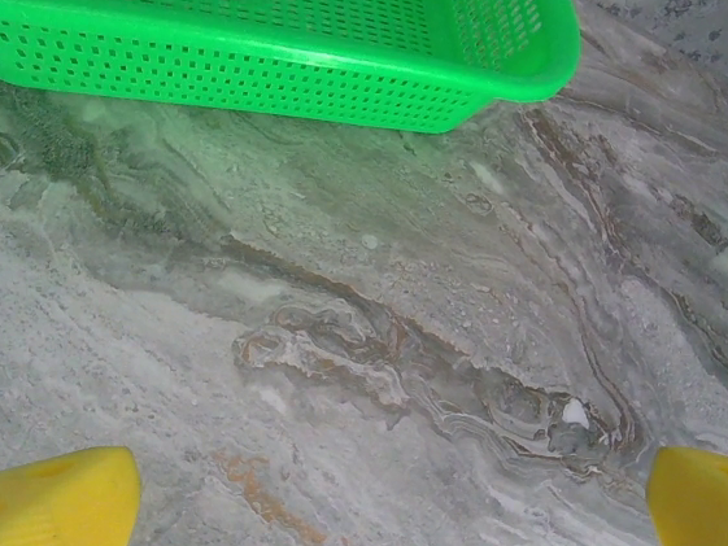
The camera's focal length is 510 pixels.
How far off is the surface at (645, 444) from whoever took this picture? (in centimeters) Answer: 34.3 centimeters
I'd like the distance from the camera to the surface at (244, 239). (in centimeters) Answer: 30.1 centimeters
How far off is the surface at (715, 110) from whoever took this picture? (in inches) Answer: 20.3 inches
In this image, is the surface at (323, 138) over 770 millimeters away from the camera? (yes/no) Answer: no
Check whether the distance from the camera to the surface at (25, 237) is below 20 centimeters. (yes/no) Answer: no
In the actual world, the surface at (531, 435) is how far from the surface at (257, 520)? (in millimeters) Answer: 173 millimeters
